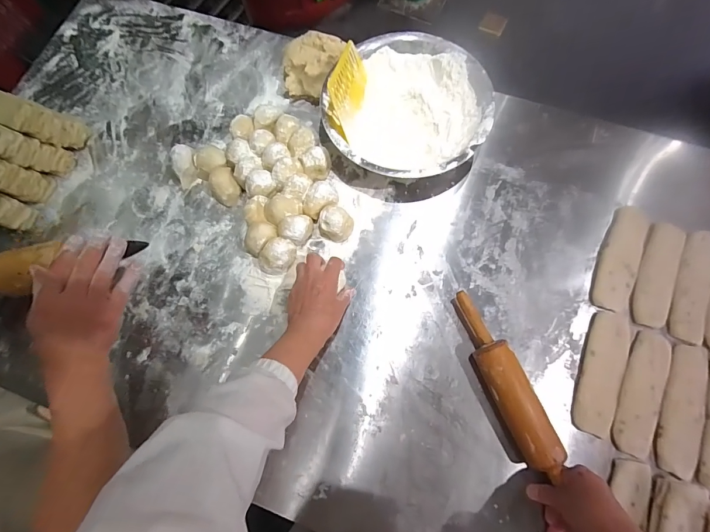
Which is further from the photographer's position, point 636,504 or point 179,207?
point 179,207

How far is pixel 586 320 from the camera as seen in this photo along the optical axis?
22.04 inches

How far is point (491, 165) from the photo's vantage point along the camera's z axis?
0.647 metres

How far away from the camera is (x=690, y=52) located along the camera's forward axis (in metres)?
1.629

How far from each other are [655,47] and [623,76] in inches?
6.03

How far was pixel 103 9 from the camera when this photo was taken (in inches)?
30.92

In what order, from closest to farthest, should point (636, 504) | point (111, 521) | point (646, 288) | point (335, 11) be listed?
point (111, 521) → point (636, 504) → point (646, 288) → point (335, 11)

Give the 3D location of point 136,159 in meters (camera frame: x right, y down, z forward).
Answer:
(-0.415, -0.203, 0.675)

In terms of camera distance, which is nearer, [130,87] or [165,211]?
[165,211]

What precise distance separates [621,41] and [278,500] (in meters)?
2.271

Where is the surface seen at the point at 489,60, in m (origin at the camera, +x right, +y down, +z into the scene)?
(0.712, -1.085, 1.876)

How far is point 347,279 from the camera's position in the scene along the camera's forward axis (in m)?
0.590

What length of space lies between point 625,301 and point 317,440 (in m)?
0.528

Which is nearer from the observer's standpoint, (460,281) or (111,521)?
(111,521)

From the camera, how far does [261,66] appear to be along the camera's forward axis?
2.372 ft

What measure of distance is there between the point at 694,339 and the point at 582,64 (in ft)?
5.657

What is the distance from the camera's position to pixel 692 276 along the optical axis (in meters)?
0.577

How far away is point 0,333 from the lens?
0.586m

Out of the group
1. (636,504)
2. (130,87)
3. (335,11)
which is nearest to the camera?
(636,504)

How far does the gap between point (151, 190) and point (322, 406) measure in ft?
1.613

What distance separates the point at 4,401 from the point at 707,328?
1265 millimetres

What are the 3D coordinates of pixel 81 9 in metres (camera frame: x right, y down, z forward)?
(-0.606, -0.569, 0.787)

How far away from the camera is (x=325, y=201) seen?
1.919ft
